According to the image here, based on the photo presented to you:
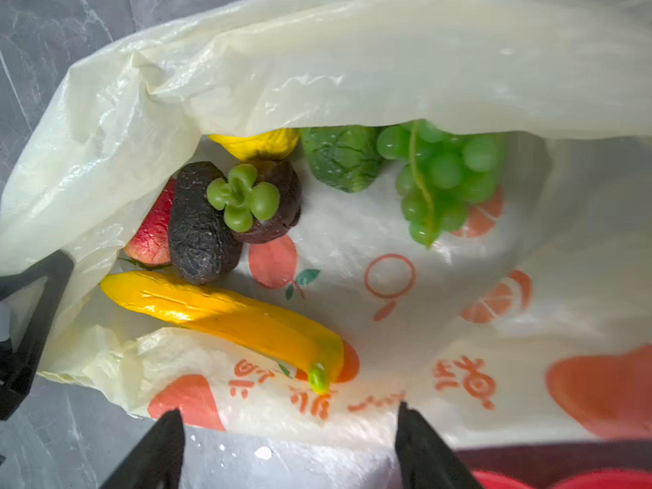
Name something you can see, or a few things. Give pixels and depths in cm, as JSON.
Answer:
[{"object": "grapes", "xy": [442, 177], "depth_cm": 18.8}, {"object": "plastic bag", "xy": [411, 46], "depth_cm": 13.4}, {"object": "avocado", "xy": [201, 224], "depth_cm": 22.4}]

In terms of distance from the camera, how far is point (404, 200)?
205 mm

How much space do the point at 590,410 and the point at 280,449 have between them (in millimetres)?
197

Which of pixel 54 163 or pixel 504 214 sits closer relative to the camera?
pixel 54 163

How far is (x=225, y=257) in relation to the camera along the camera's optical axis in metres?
0.236

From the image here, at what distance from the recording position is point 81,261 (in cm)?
19.1

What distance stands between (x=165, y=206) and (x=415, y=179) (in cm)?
17.9

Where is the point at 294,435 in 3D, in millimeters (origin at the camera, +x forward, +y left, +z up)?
(161, 16, -84)

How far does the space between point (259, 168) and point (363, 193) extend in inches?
3.07

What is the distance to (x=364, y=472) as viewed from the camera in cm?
24.4

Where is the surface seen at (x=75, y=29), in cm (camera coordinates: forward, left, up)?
(32.5, 26.7, 21.5)

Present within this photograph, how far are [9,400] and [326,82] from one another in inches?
9.00

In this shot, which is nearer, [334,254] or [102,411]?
[334,254]

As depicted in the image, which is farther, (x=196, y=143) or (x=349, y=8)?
(x=196, y=143)

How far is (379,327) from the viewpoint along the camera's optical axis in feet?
0.803

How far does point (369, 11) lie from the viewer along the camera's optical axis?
0.414 ft

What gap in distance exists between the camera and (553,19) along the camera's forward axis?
0.385ft

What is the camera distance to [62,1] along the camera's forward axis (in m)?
0.332
